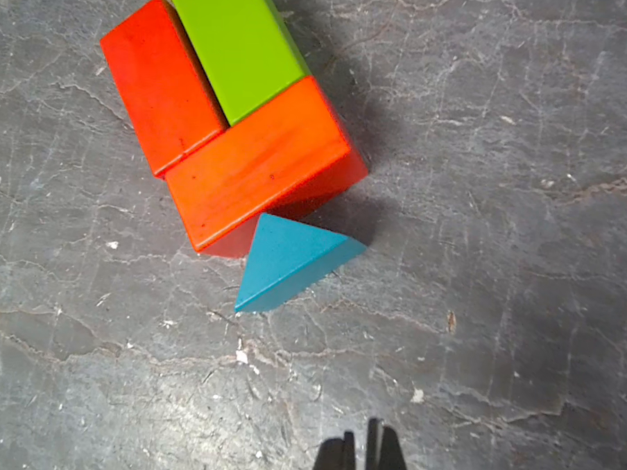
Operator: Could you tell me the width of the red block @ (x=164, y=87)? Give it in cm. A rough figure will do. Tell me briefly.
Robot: The red block @ (x=164, y=87) is roughly 3 centimeters across.
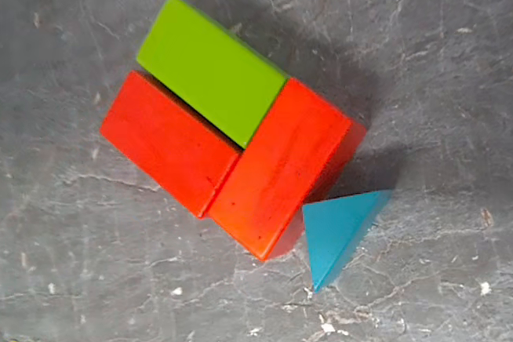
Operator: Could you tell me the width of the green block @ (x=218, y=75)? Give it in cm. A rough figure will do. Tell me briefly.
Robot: The green block @ (x=218, y=75) is roughly 3 centimeters across.
